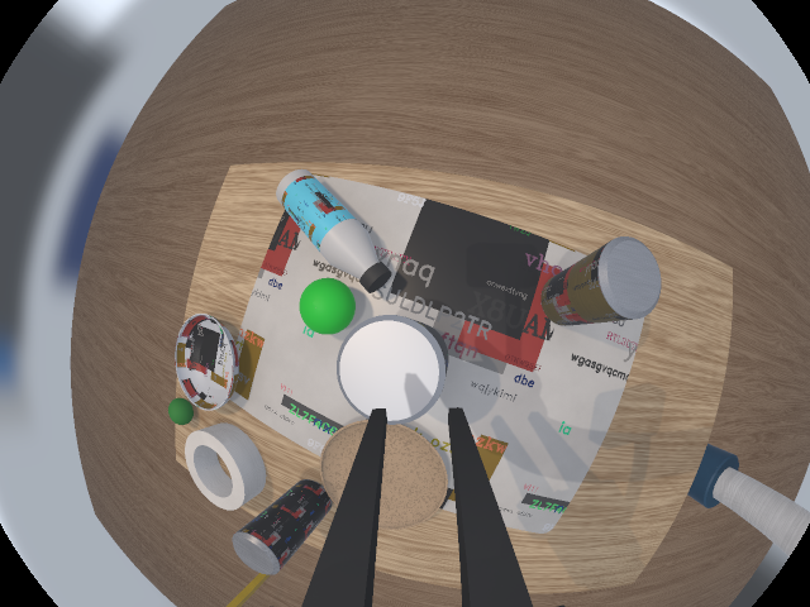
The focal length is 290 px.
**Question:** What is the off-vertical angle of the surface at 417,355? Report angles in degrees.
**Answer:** 90

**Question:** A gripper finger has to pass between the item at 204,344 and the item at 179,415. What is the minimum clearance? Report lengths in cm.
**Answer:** 2.7

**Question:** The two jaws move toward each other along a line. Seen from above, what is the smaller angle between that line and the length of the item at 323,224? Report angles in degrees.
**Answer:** 49

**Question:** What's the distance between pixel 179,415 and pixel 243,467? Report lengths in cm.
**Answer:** 13.5

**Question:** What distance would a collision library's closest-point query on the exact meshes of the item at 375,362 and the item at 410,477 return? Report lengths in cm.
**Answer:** 2.9

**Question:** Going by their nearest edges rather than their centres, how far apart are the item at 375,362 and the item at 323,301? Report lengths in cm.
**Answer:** 3.0

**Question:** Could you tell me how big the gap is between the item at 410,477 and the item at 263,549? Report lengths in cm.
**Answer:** 0.7

